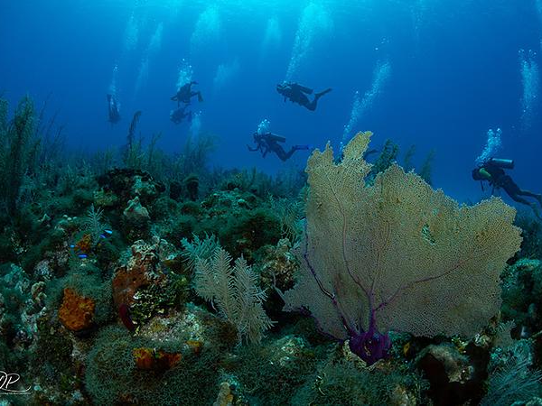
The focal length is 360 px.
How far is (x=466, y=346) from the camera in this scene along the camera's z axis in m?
3.07

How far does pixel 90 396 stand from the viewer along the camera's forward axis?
3.53 meters

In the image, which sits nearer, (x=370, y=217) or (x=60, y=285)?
(x=370, y=217)

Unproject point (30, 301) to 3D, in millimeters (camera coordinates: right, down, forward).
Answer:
(-2766, 1137, 4139)

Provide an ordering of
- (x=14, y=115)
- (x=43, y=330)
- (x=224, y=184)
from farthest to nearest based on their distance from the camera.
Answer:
1. (x=224, y=184)
2. (x=14, y=115)
3. (x=43, y=330)

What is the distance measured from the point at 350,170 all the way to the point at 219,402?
2.24 meters

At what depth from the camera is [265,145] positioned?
17081mm

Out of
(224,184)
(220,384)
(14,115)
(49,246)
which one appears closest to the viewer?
(220,384)

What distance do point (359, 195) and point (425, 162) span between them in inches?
503

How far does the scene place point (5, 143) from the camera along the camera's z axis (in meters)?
7.47

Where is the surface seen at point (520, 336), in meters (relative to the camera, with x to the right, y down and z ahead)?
(3.06, 1.64, 4.35)

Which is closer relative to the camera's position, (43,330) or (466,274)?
(466,274)

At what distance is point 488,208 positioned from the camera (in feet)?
9.60

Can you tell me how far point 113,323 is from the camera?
12.6 ft

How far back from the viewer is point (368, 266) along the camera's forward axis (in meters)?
3.26

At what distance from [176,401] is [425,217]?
2645 mm

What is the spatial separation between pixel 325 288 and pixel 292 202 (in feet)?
13.7

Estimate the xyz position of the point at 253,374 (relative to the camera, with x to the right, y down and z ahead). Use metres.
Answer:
(-0.16, 1.55, 3.23)

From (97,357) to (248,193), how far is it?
552cm

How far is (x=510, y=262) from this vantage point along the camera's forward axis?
21.7ft

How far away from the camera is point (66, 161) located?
613 inches

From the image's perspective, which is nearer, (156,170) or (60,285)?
(60,285)

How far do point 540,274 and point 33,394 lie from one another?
6.07 metres
